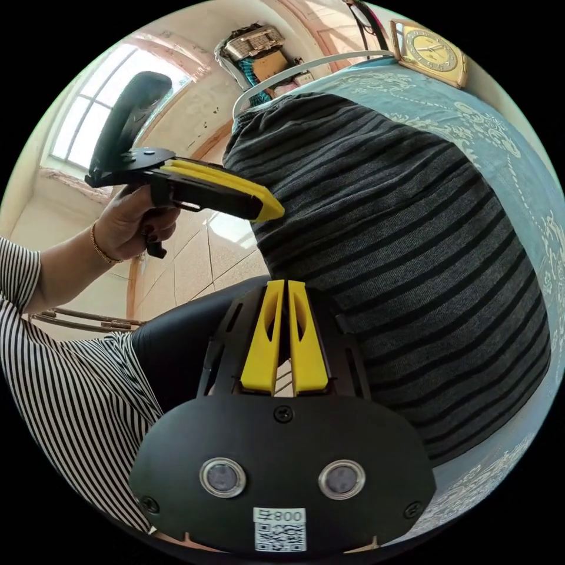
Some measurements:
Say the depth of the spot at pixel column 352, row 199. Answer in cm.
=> I'd say 18.4cm.
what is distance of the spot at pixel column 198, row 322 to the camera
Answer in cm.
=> Approximately 24.0cm.
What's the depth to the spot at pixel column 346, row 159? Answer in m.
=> That's 0.204m.
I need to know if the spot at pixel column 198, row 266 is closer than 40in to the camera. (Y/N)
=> N
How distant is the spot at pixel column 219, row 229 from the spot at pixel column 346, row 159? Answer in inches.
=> roughly 54.0in
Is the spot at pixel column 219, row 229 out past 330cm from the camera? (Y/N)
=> N
